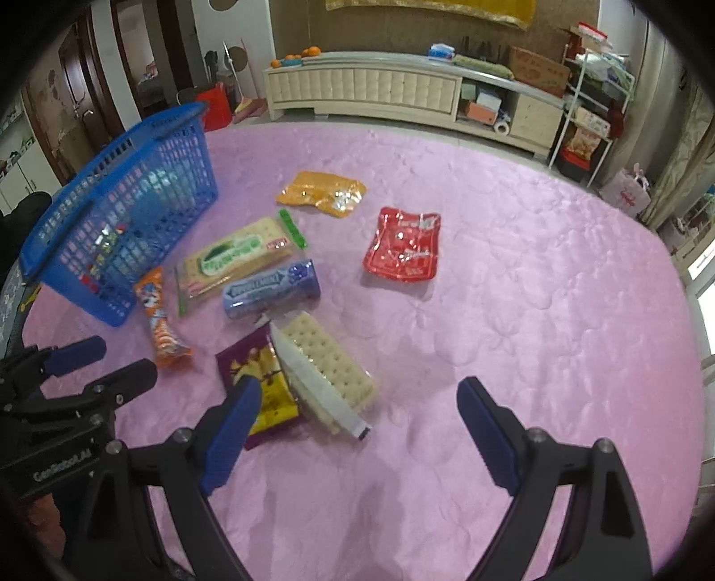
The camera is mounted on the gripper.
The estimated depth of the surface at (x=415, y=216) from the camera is 25.5 cm.
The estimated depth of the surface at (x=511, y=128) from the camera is 107.0 cm.
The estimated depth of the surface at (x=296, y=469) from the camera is 15.0 cm.
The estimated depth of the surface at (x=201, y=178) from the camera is 24.6 cm.
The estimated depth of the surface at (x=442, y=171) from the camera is 30.7 cm.
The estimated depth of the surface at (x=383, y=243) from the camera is 23.6 cm.
